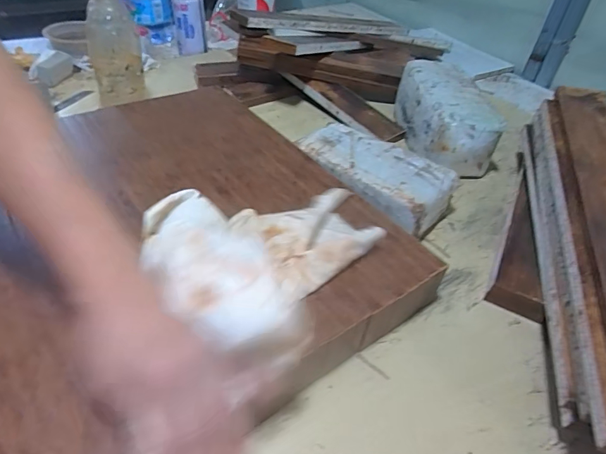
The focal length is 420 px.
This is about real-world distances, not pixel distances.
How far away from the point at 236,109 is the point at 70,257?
16.04 inches

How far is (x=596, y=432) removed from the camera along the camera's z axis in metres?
0.278

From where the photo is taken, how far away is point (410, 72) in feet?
2.311

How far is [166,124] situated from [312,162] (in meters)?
0.218

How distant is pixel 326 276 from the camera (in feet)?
1.261

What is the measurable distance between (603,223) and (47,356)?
18.95 inches

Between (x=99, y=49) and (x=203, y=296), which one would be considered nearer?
(x=203, y=296)

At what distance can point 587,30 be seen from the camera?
2.878 feet

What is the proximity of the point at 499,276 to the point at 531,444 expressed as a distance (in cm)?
16.7

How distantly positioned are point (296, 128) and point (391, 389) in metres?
0.501

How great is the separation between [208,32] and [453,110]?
0.727 metres

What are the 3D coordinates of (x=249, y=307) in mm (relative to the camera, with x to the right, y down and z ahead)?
(-37, 55, 288)

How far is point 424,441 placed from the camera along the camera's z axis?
353 millimetres

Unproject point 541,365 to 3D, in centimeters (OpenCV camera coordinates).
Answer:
(23.6, 13.8, 41.8)

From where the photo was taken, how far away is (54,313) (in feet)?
1.110

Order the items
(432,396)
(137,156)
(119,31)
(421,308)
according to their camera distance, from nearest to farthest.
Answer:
(432,396) < (421,308) < (137,156) < (119,31)

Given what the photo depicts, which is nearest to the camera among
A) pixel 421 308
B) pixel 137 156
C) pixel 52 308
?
pixel 52 308

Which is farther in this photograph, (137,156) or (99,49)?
(99,49)

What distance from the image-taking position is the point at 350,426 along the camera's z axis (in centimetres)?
35.5

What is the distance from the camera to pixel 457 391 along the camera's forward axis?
15.38 inches

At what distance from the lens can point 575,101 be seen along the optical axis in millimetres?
553

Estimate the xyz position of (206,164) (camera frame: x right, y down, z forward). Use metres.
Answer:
(-0.118, -0.077, 0.517)

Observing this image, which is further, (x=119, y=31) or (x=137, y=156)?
(x=119, y=31)
